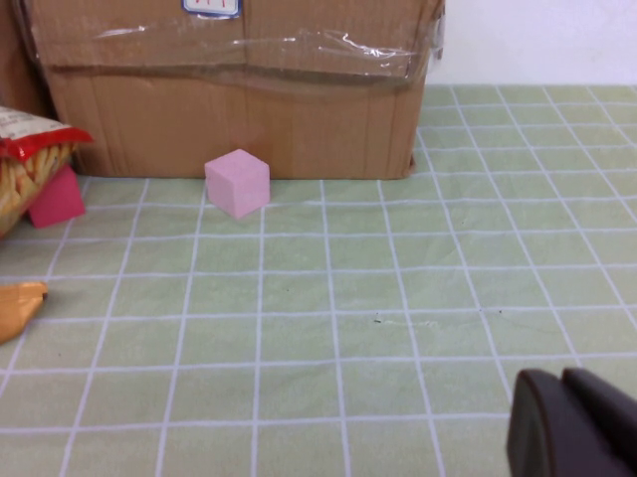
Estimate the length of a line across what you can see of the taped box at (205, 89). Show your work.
Real size ≈ 27.9 cm
Edge pixels: (49, 89), (423, 89)
Apparent size = 423 − 49 = 374 px
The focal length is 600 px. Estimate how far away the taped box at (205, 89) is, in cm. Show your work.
Distance from the camera = focal length × real size / apparent size = 600 × 27.9 / 374 = 44.8 cm
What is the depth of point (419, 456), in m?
0.33
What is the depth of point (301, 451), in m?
0.33
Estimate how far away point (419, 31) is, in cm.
42.1
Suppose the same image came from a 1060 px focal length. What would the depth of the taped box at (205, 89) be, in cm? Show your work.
Distance from the camera = focal length × real size / apparent size = 1060 × 27.9 / 374 = 79.1 cm
